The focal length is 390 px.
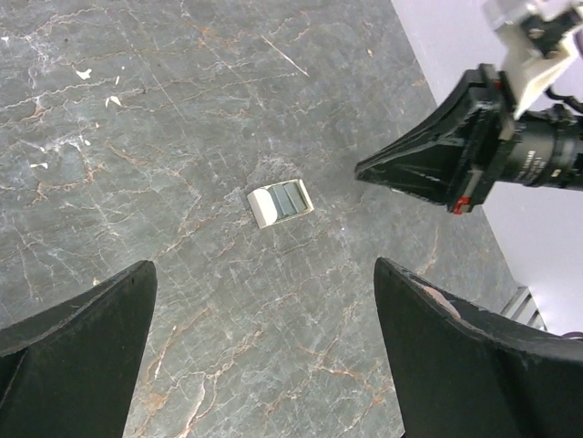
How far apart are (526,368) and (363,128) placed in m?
0.454

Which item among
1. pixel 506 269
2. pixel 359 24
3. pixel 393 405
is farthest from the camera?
pixel 506 269

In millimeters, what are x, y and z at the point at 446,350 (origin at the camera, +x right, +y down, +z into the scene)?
(35, 30, 91)

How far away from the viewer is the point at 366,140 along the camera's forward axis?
1.601 ft

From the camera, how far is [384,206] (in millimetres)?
466

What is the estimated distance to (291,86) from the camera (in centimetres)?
41.5

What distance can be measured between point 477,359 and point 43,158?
241 millimetres

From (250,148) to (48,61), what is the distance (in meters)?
0.161

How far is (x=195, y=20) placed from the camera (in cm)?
34.8

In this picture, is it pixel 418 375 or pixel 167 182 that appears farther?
pixel 167 182

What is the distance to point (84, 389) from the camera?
88mm

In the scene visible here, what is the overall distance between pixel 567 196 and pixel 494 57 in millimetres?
250

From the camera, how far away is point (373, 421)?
338 mm

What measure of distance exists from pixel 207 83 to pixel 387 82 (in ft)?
1.119

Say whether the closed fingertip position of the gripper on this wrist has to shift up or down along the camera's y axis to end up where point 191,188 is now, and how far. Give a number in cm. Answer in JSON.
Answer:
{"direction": "up", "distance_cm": 4.2}

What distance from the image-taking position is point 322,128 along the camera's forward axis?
1.414 feet

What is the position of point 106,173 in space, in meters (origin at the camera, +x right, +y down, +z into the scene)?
(-0.119, -0.029, 0.245)

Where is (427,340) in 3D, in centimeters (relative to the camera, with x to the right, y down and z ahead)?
(3.4, 3.0, 10.0)

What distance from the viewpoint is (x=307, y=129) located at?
1.349 feet

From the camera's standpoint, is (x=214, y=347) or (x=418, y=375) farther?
(x=214, y=347)

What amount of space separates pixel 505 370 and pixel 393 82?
59.0 centimetres

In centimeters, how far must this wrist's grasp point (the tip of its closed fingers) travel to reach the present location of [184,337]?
12.7

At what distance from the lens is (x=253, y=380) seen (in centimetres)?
27.1

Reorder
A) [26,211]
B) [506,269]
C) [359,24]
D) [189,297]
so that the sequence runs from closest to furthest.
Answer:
[26,211] < [189,297] < [359,24] < [506,269]

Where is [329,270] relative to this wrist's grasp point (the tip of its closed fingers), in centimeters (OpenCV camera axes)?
(4.5, 2.8, 21.3)

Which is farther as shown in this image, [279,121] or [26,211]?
[279,121]

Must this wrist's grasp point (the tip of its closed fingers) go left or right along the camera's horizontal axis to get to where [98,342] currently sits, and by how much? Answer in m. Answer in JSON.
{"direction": "left", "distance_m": 0.038}
